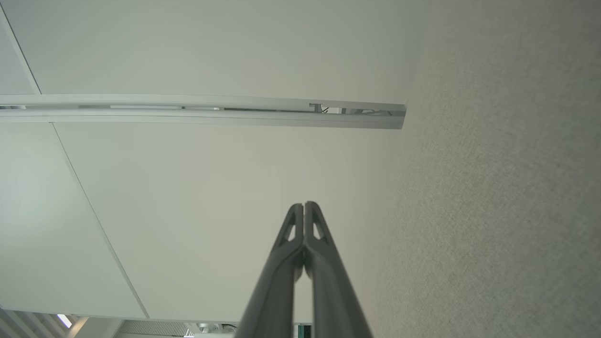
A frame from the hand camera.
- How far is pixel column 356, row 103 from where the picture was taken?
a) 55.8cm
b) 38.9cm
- a)
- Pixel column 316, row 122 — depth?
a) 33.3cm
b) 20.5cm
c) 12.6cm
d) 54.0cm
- d)
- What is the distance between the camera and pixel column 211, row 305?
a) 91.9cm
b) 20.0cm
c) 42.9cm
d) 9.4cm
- a)
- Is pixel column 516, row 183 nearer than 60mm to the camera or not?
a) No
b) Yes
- a)
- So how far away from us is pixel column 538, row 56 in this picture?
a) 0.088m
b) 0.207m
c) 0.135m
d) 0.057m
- c)
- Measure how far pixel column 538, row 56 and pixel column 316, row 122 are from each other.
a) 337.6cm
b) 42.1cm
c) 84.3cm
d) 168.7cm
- b)
